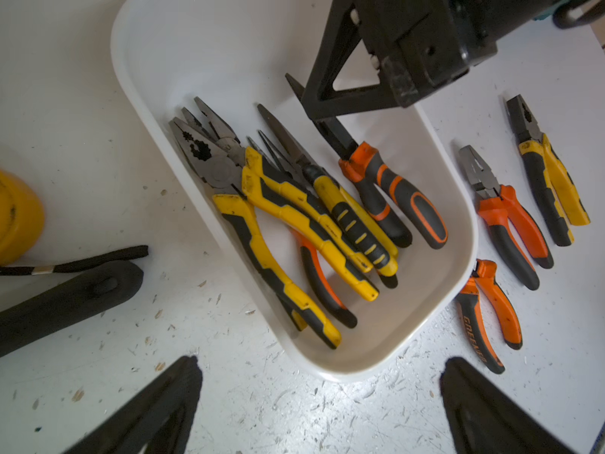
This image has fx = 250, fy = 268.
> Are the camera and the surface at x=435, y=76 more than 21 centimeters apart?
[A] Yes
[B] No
[B]
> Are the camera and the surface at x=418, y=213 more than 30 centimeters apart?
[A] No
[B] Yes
[A]
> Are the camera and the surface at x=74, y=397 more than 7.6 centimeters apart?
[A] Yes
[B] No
[A]
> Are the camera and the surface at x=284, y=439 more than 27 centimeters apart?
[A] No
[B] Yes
[A]
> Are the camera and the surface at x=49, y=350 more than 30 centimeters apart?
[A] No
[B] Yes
[A]
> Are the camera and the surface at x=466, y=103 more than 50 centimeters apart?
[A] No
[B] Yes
[A]
